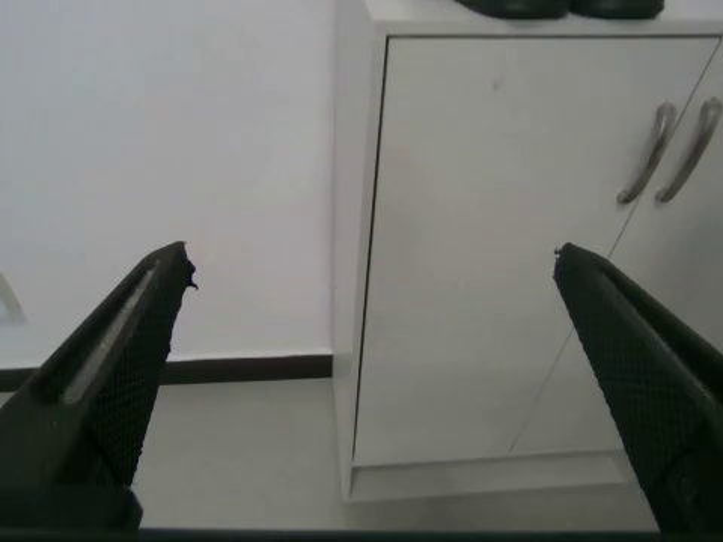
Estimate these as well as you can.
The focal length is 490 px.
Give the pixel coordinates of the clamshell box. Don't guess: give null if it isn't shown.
null
closer to camera: the cabinet at (517, 226) or the spot at pixel (577, 514)? Answer in a sentence. Don't guess: give null if it isn't shown.
Of the cabinet at (517, 226) and the spot at pixel (577, 514), the shallower in depth is the cabinet at (517, 226).
how far apart the spot at pixel (538, 277) and the spot at pixel (15, 179)
Measure in cm. Answer in a sentence.
The spot at pixel (538, 277) and the spot at pixel (15, 179) are 74.3 cm apart.
